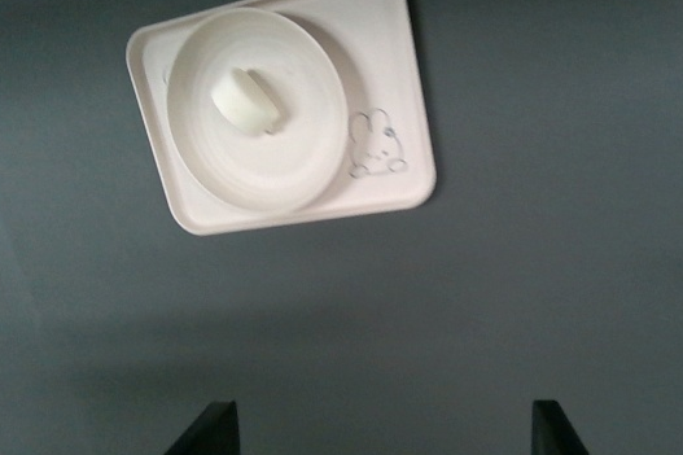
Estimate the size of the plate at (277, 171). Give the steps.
Real span ≈ 19.5 cm
Opposite edges: (257, 9), (257, 209)
Span in pixels = 209 - 9 = 200 px
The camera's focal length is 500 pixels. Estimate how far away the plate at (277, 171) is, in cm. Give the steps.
Distance from the camera = focal length · real span / span in pixels = 500 · 19.5 / 200 = 48.8 cm
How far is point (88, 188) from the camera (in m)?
0.58
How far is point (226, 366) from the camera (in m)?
0.61
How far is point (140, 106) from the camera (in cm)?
52.7
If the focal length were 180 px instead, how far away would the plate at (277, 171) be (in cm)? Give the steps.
Distance from the camera = focal length · real span / span in pixels = 180 · 19.5 / 200 = 17.6 cm
